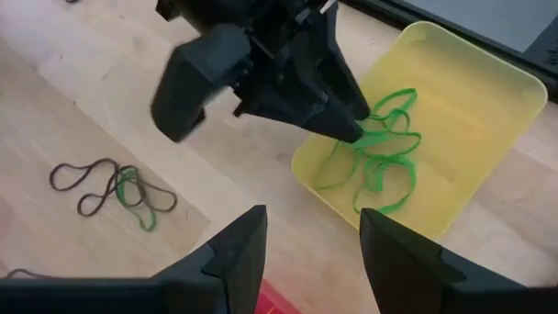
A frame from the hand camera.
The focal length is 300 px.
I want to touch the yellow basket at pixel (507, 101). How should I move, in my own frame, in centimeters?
Right 19.0 cm, up 1.7 cm, forward 17.8 cm
